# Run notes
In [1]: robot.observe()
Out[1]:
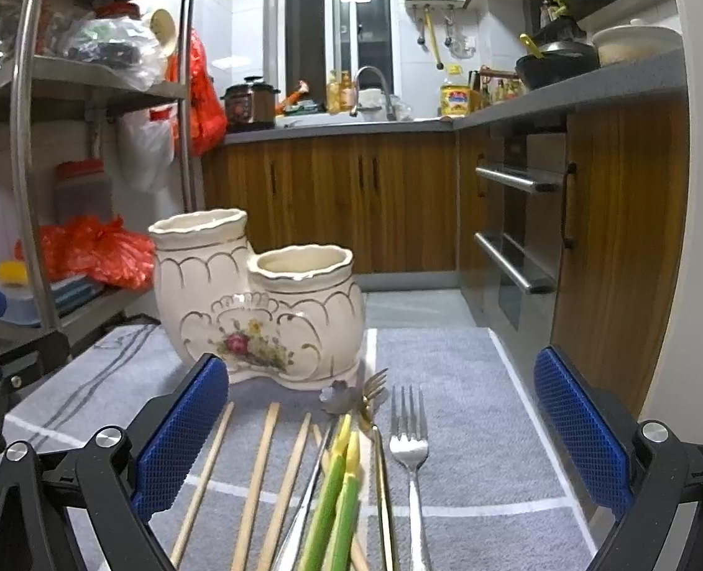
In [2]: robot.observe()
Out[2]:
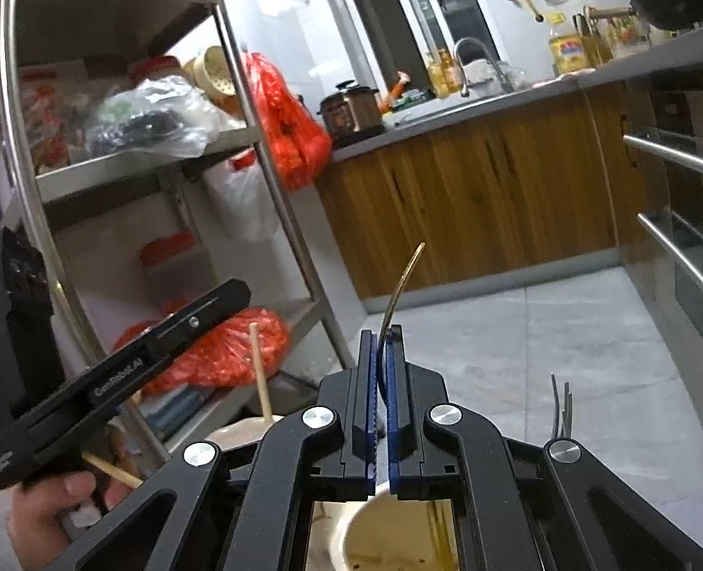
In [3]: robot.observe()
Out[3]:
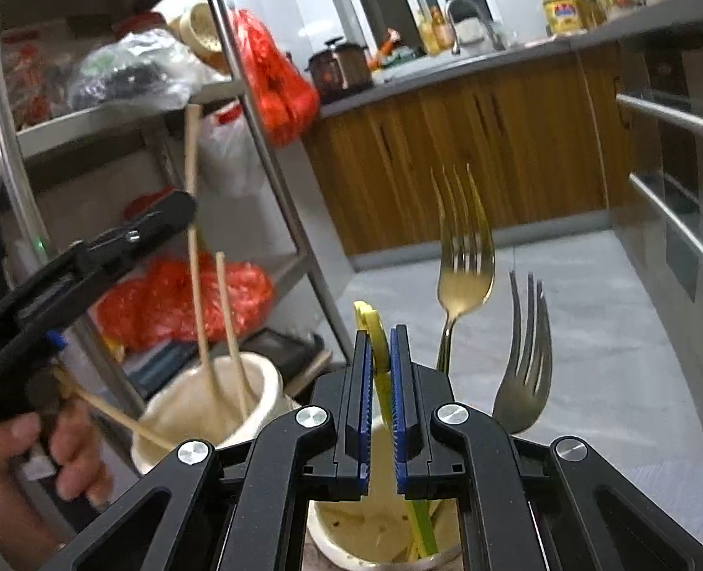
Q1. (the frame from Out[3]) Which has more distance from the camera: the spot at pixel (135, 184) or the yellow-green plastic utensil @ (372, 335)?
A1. the spot at pixel (135, 184)

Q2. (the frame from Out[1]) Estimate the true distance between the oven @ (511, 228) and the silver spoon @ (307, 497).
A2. about 0.896 m

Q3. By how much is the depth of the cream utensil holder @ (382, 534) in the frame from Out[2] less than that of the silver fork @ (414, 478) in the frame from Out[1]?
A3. 0.032 m

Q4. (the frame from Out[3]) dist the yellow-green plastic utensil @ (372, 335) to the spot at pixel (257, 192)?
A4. about 1.265 m

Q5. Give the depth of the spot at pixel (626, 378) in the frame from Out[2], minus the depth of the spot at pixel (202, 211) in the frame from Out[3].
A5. -0.242 m

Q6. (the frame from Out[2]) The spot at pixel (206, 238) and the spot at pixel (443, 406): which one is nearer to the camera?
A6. the spot at pixel (443, 406)

